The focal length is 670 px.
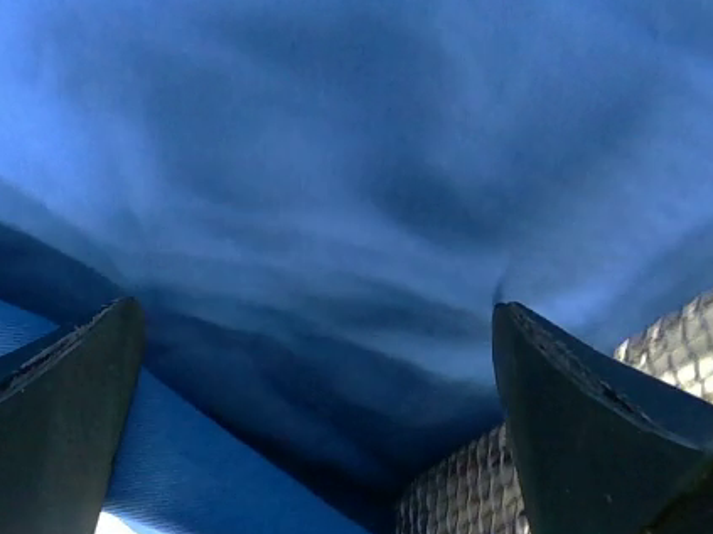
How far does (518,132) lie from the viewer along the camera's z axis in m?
0.123

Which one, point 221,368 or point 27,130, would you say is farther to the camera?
point 221,368

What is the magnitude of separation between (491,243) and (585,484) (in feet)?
0.202

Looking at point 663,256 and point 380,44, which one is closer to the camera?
point 380,44

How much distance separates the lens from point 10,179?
5.36 inches

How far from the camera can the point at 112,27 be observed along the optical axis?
111 mm

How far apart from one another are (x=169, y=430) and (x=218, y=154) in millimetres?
62

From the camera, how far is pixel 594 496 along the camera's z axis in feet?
0.302

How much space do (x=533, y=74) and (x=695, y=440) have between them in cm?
6.6

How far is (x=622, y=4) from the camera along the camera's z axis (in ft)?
0.341

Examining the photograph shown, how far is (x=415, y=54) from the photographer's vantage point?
11.2 cm

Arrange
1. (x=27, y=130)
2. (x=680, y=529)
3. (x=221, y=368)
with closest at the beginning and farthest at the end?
(x=680, y=529)
(x=27, y=130)
(x=221, y=368)

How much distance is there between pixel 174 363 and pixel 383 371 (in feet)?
0.189

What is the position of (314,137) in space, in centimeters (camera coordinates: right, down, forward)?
(-0.8, -2.5, 12.6)

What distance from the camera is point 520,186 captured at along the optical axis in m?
0.132

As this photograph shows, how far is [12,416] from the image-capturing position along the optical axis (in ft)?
0.293

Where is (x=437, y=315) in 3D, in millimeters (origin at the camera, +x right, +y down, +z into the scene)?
(20, 12, 164)

